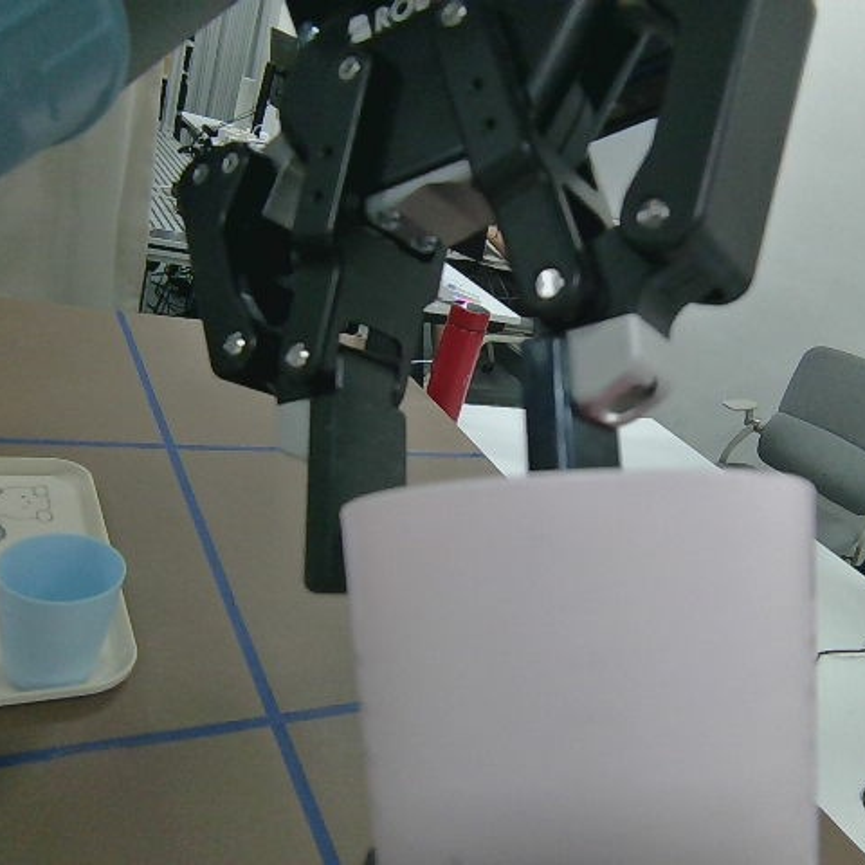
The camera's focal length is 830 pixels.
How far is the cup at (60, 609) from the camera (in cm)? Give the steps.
Physical span: about 9.9 cm
Edge pixels: (60, 534), (60, 685)
Span in the image = 685 - 534 = 151 px
Depth = focal length * physical span / span in the image = 830 * 9.9 / 151 = 54.4 cm
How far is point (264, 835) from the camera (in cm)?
50.3
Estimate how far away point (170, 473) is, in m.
0.84
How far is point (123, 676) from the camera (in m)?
0.57
